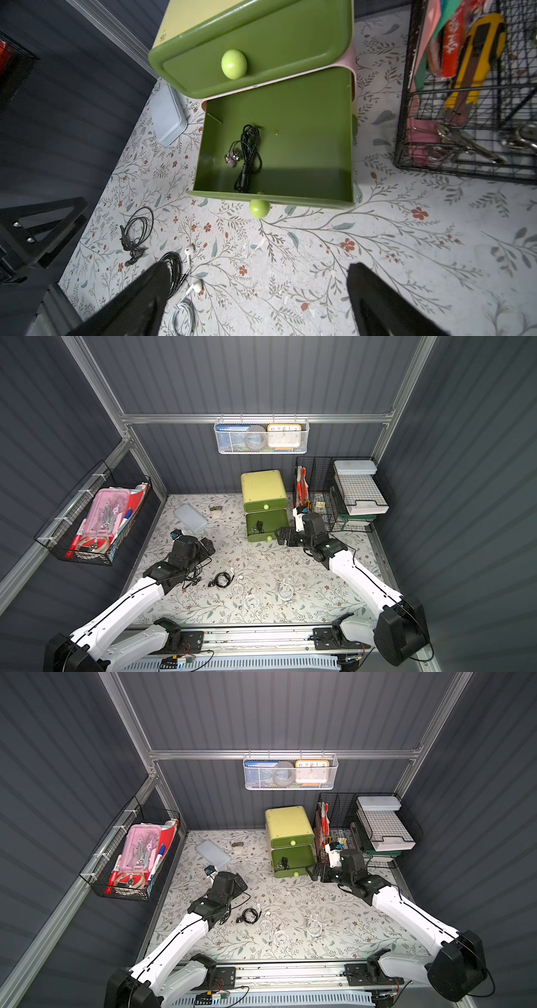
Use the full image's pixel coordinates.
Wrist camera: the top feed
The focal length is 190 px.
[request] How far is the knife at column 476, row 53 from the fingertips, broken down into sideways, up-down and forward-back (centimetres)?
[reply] 27.4 centimetres to the right, 10.0 centimetres up and 21.4 centimetres forward
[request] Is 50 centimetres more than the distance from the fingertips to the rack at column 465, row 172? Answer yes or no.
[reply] Yes
